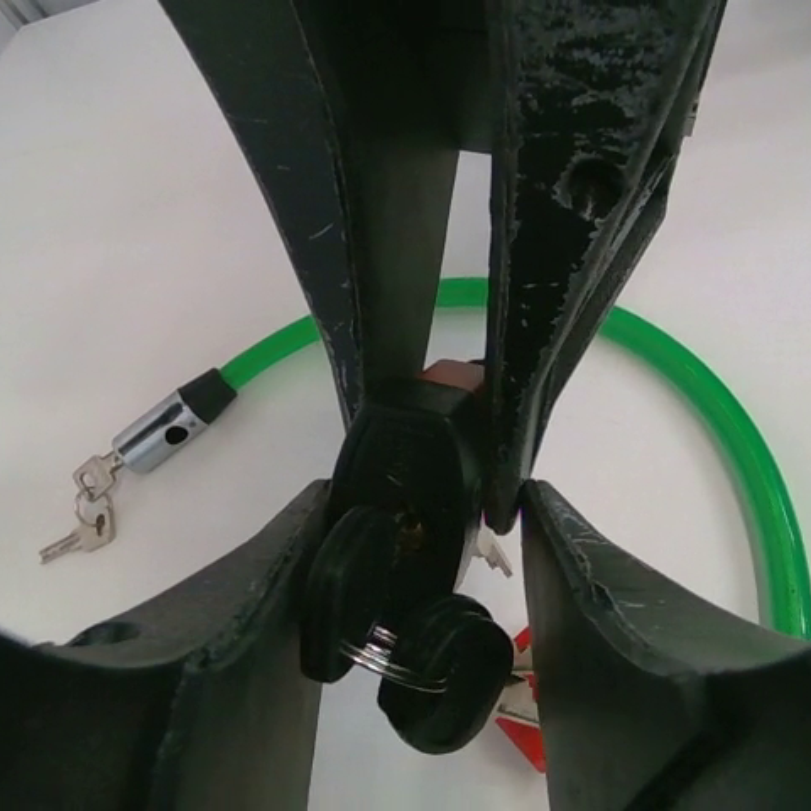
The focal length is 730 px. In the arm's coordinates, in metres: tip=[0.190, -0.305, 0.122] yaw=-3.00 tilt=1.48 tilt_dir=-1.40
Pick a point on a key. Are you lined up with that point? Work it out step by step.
Key: pixel (92, 533)
Spot straight below the gripper: (553, 643)
Gap right in the image ≈ -0.205 m
Gap up in the image ≈ 0.070 m
Image right, in the arm's axes = (cos(yaw), sin(yaw)) = (cos(-3.00), sin(-3.00)) = (-0.990, -0.141)
Image up, in the arm's axes = (-sin(yaw), cos(yaw)) = (0.141, -0.990)
Move = gap right * image right + gap up * image up = -0.205 * (-0.990, -0.141) + 0.070 * (0.141, -0.990) = (0.213, -0.040) m
Target = tip + move = (0.190, -0.305) + (0.213, -0.040) = (0.403, -0.345) m
Length of the move = sqrt(0.213^2 + (-0.040)^2) = 0.217 m
Lined up (within 0.02 m)? 0.217 >= 0.02, so no
